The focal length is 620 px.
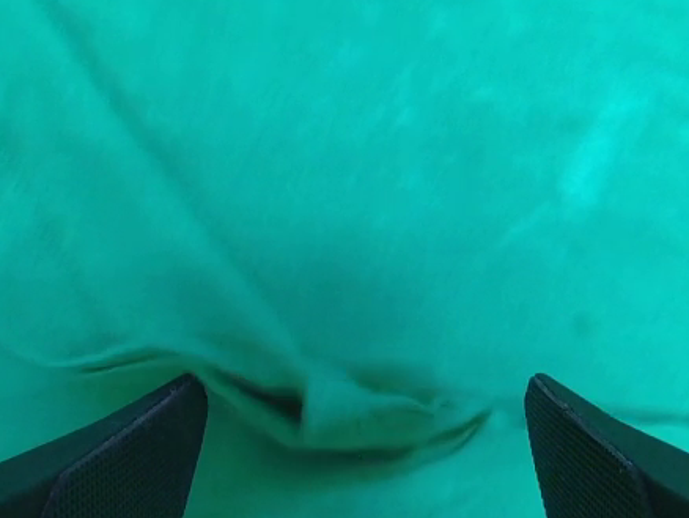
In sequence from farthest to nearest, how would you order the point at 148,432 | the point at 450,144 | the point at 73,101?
the point at 450,144 > the point at 73,101 > the point at 148,432

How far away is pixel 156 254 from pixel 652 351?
0.519ft

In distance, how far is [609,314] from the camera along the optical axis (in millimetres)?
194

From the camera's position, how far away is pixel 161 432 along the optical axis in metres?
0.123

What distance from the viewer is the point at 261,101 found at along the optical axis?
17.5 centimetres

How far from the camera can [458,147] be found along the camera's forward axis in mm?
186

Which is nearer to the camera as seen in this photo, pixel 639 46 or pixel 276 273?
pixel 276 273

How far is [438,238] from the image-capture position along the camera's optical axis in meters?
0.184

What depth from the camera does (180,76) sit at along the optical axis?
171mm

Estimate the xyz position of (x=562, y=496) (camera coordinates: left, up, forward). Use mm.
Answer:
(-43, -47, 116)

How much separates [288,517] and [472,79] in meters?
0.140

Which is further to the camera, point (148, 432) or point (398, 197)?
point (398, 197)

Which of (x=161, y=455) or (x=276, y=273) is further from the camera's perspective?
(x=276, y=273)

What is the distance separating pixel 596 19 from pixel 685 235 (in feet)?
0.251

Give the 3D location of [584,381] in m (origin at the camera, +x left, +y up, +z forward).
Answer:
(-0.077, -0.040, 0.191)

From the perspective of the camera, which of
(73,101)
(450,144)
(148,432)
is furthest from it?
(450,144)

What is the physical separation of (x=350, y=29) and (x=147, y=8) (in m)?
0.055

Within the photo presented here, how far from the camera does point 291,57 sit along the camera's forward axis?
0.178 meters

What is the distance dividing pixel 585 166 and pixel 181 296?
13.0cm

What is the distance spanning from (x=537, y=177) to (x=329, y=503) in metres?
0.117

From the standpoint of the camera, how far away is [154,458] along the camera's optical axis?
11.9 cm

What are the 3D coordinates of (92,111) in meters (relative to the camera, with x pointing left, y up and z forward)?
(0.064, 0.038, 0.166)

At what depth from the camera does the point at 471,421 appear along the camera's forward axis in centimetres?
18.3
